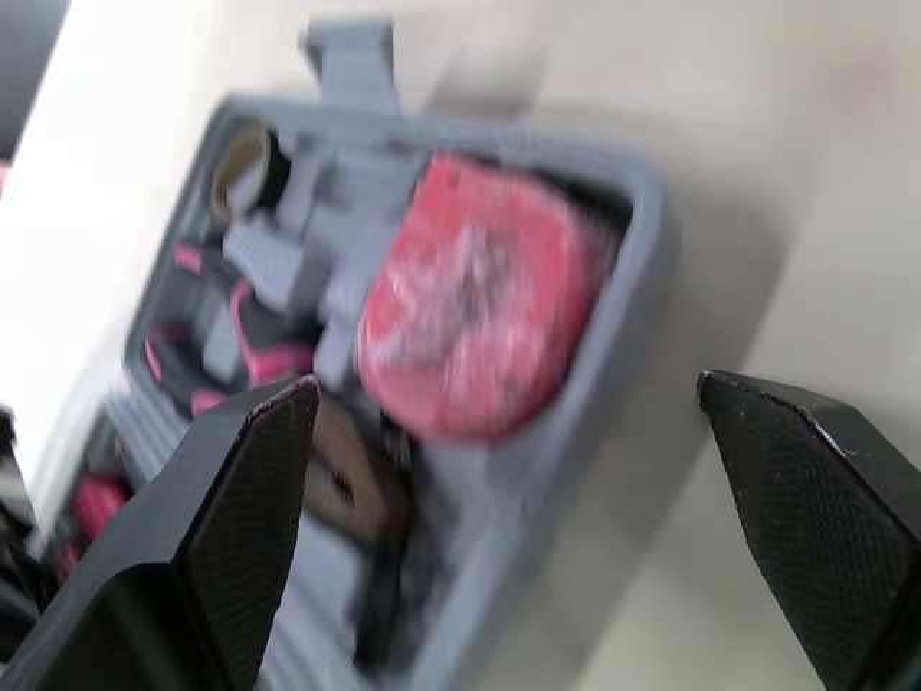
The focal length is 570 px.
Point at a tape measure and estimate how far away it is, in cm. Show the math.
Pixel: (484, 295)
Endpoints: (421, 436), (537, 179)
Size in pixels = √((537 - 421)² + (436 - 179)²) = 282 px
True size ≈ 5.5 cm
Depth = focal length × true size / size in pixels = 570 × 5.5 / 282 = 11.1 cm
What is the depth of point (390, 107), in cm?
14.3
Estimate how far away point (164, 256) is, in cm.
22.9
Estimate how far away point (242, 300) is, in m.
0.181
